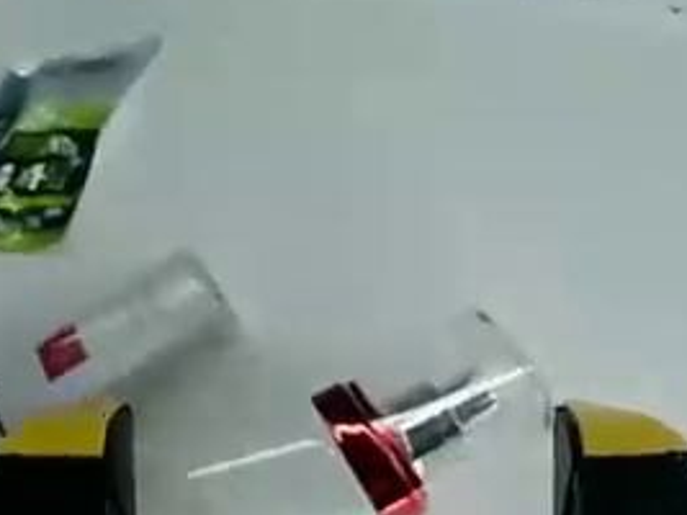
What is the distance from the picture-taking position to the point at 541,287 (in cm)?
17.5

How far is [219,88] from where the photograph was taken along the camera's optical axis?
265 mm

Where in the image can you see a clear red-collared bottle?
(392, 441)

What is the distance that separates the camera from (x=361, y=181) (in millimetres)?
214

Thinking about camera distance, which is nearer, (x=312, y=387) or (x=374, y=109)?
(x=312, y=387)

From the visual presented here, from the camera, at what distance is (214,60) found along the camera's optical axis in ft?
0.93

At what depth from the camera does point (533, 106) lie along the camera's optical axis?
229mm

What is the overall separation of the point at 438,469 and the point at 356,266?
76 mm

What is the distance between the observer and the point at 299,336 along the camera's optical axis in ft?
0.58

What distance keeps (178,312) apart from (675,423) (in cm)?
15.3

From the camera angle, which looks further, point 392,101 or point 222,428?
point 392,101

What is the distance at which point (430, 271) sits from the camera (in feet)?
0.60

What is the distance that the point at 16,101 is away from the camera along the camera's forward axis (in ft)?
0.92

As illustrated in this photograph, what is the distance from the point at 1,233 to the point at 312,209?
148 millimetres

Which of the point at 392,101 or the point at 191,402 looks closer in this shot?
the point at 191,402

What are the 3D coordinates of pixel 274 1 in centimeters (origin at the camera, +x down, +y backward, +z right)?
(-16.3, -32.0, -4.5)

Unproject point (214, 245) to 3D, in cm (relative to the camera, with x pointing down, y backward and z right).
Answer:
(-0.4, -20.2, -4.8)

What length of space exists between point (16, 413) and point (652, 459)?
159 mm
